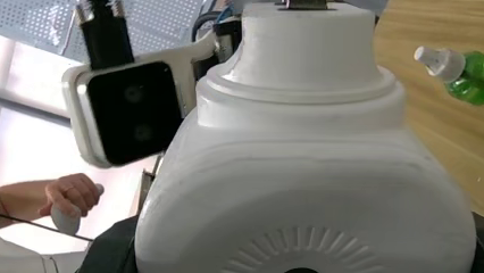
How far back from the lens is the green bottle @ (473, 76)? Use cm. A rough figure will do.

about 40 centimeters

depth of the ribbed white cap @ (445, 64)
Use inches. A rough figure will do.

about 15 inches

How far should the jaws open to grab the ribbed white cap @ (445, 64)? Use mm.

about 25 millimeters

